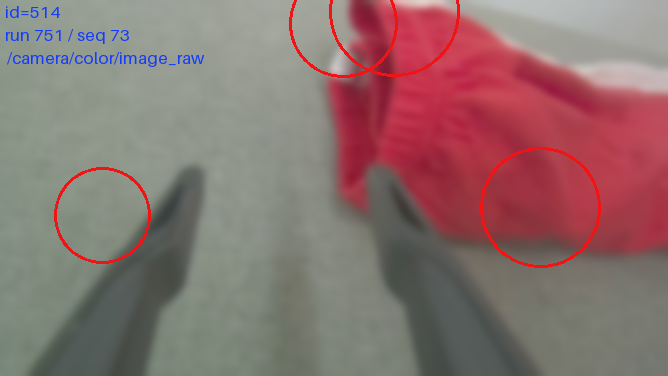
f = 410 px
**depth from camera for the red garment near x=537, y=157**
16.1 centimeters.

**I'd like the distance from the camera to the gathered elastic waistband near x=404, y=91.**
15.1 centimeters.

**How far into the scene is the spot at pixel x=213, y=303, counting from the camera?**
13.1 centimeters.

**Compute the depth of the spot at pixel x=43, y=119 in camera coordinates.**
14.4 centimeters.

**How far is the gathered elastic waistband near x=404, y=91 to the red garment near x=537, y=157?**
5.7 centimeters.

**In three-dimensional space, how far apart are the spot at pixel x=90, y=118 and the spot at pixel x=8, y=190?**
4.2 centimeters.

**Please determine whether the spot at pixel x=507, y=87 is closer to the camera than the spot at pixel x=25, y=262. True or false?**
False.

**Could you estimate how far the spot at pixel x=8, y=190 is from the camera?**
12.4 centimeters.

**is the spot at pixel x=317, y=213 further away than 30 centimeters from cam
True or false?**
False.

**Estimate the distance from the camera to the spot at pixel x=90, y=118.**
15.2 centimeters.

